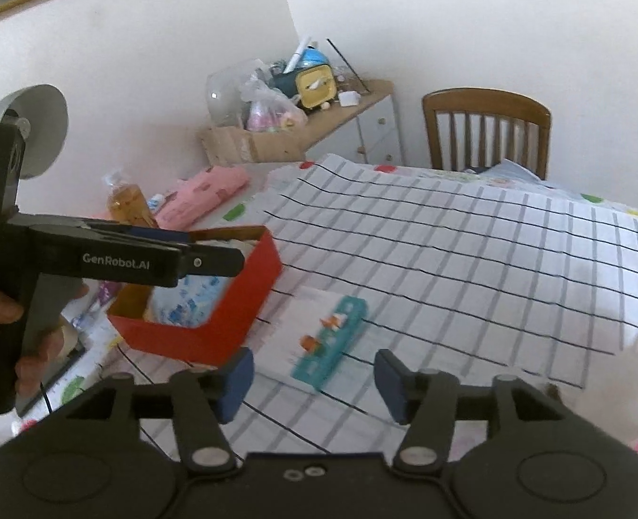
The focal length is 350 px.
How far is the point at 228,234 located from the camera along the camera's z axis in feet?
1.625

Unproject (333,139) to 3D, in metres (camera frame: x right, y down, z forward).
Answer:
(0.040, -0.321, 0.908)

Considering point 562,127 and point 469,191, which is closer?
point 469,191

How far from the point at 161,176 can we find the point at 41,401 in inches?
26.68

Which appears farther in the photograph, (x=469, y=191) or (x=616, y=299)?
(x=469, y=191)

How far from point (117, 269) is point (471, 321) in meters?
0.320

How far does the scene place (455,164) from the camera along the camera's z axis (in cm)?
116.8

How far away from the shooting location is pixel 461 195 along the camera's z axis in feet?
1.717

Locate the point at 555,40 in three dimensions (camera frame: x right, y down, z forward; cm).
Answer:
(72.9, -68.9, 74.6)

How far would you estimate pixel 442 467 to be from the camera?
0.170ft

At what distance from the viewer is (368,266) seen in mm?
447

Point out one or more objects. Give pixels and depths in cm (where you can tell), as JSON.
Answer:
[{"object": "blue printed bib", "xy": [191, 296], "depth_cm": 39.3}, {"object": "white plush toy", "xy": [631, 376]}, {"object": "red tin box", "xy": [229, 320], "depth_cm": 36.8}]

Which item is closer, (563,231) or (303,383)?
(303,383)

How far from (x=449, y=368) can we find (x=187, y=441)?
0.290 m

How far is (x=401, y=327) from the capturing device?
13.97 inches

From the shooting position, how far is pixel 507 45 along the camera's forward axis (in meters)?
0.853

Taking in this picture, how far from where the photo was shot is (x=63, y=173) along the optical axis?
65.3cm

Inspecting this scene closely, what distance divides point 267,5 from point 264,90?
21.61 inches
